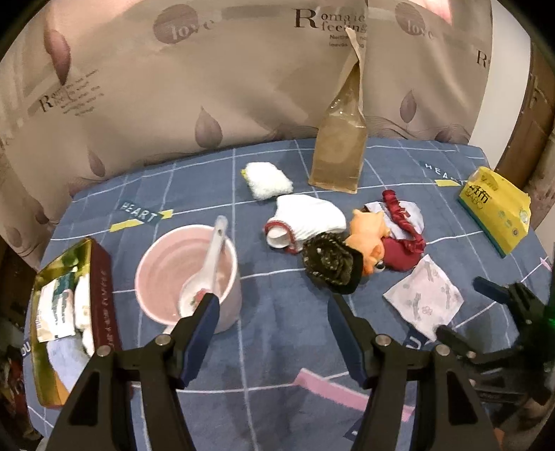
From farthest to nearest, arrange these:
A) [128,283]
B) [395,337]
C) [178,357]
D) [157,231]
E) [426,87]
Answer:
[426,87] → [157,231] → [128,283] → [395,337] → [178,357]

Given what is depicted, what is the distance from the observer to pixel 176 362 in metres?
0.060

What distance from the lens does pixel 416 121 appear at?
0.415 metres

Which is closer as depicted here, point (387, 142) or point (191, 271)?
point (191, 271)

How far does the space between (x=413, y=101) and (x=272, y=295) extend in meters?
0.513

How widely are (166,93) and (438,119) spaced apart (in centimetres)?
62.5

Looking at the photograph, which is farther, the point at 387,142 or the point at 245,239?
the point at 387,142

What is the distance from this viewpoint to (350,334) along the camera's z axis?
79 millimetres

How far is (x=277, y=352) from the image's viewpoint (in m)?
0.184

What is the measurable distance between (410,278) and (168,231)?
13.25 inches

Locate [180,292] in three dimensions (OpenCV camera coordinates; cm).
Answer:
(-10.6, 7.2, 21.2)

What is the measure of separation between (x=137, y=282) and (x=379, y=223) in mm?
256

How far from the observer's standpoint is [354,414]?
5.35 inches

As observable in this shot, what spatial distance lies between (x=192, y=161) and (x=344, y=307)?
0.404 meters

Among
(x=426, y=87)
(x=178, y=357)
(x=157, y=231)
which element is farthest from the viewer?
(x=426, y=87)

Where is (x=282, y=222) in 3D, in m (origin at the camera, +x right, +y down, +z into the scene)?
(0.005, -0.003, 0.239)

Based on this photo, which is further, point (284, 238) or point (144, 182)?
point (144, 182)

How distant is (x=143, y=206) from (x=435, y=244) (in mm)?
478

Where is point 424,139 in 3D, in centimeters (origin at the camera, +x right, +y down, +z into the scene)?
(39.7, -23.8, 45.1)

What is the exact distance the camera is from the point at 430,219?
284 mm

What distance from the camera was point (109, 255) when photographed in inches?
10.51

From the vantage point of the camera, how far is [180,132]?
0.368 m

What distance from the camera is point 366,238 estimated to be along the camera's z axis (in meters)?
0.212
